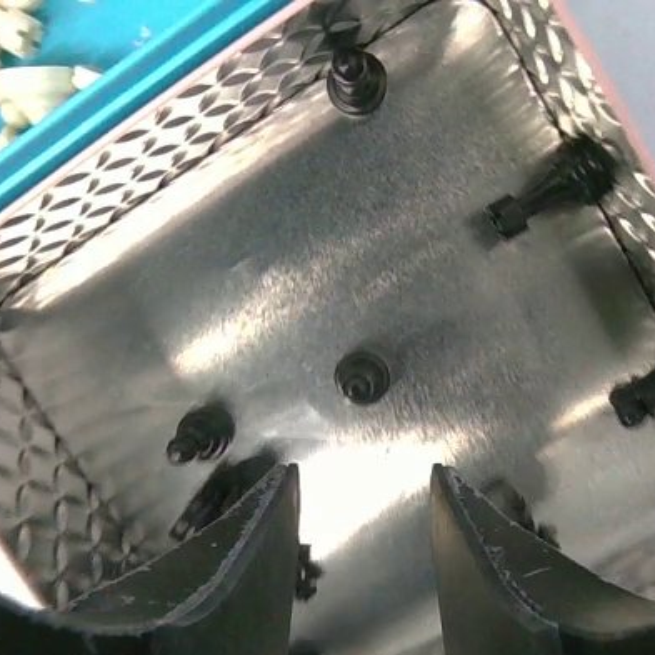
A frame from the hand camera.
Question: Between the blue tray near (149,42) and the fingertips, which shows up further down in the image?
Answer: the fingertips

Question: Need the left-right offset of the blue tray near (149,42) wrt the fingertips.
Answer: left by 4 cm

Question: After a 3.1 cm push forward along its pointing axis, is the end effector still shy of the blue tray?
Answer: yep

